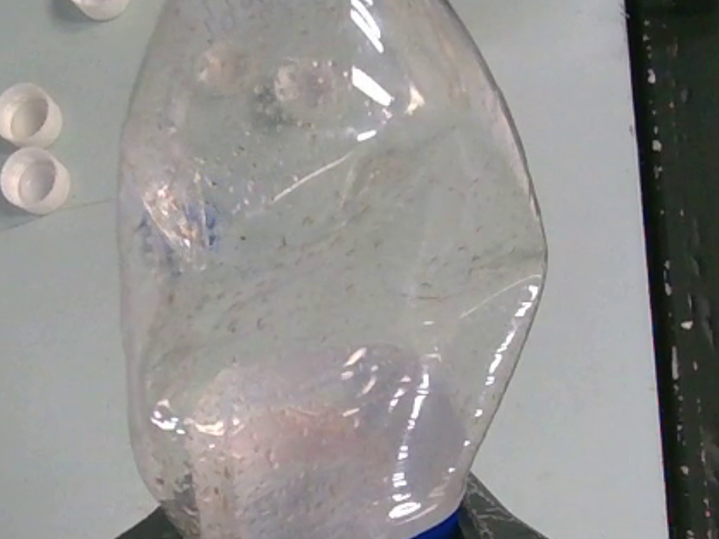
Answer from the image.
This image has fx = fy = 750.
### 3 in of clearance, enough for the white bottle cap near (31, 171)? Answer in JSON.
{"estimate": true}

